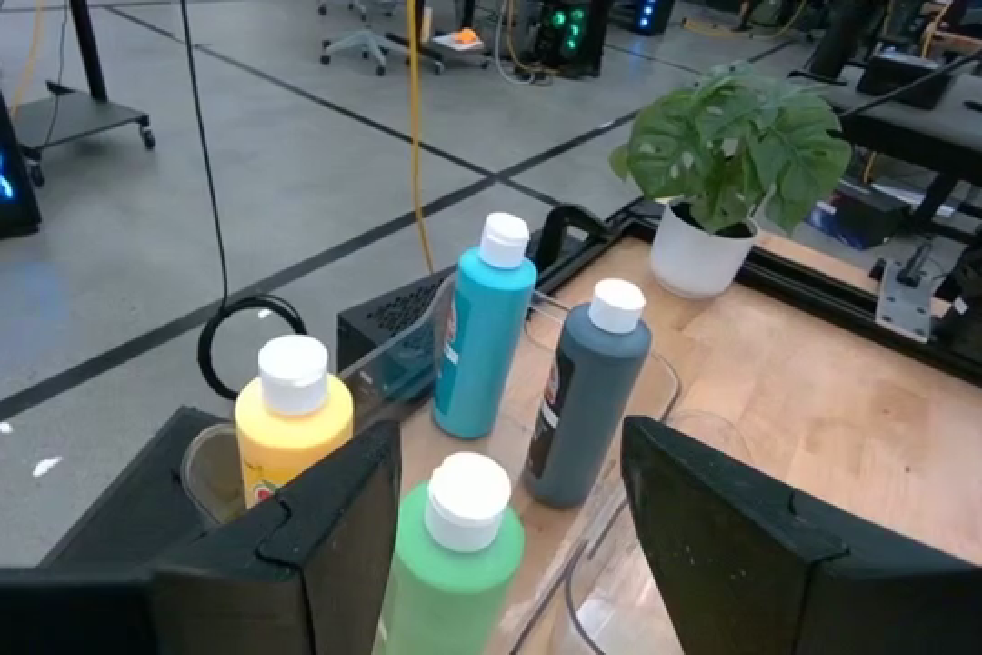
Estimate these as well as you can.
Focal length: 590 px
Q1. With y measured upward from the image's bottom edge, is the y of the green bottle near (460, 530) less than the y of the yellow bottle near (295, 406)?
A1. yes

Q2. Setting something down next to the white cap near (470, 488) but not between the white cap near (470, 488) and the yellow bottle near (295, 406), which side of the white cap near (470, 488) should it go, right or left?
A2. right

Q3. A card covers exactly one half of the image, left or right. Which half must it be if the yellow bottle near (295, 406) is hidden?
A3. left

